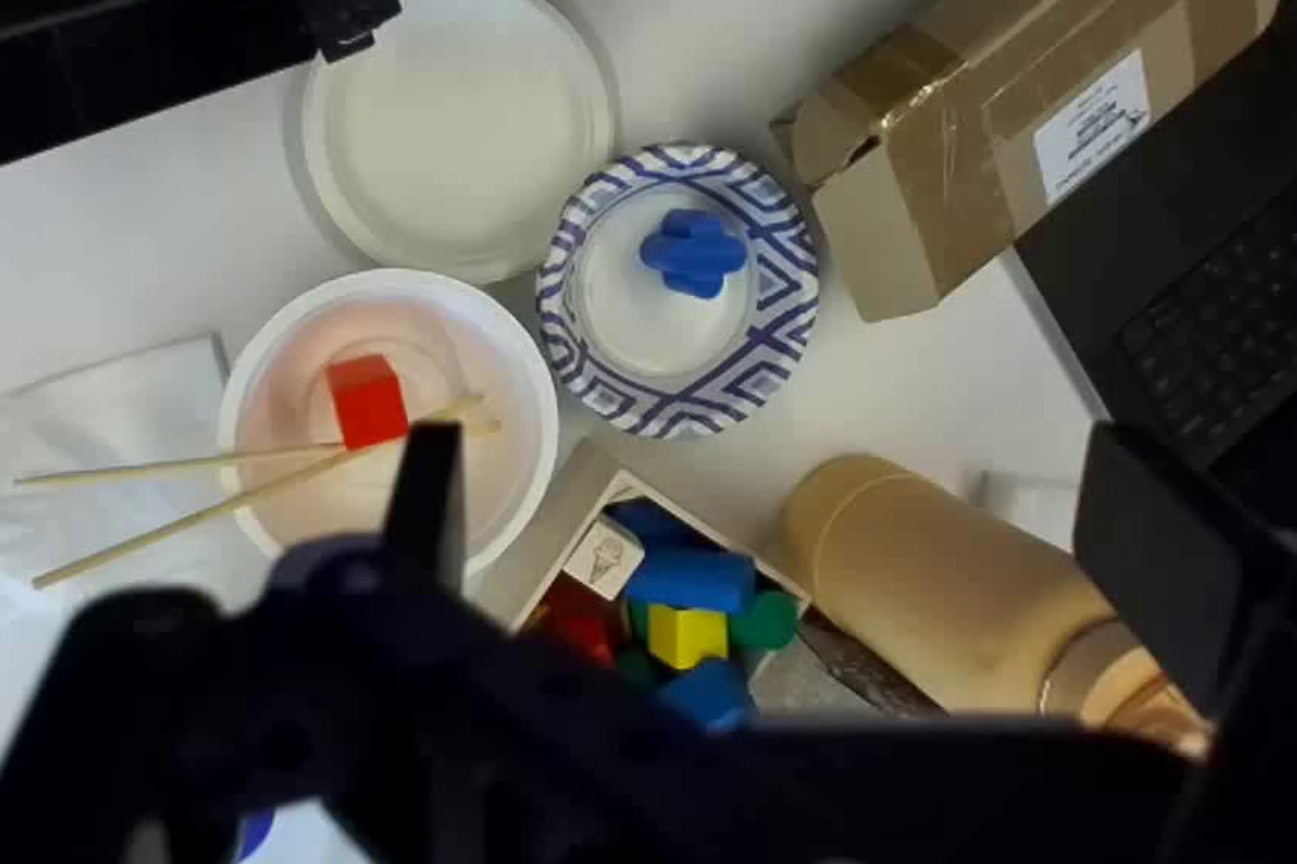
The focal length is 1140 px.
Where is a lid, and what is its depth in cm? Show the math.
Position in the image: (458, 120)
Edge pixels: (347, 237), (573, 30)
Span in the image = sqrt((573 - 347)^2 + (237 - 30)^2) = 306 px
Real span ≈ 15.0 cm
Distance from the camera = focal length * real span / span in the image = 1140 * 15.0 / 306 = 55.9 cm
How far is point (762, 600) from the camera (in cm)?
57.3
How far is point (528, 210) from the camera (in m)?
0.58
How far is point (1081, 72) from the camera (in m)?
0.57
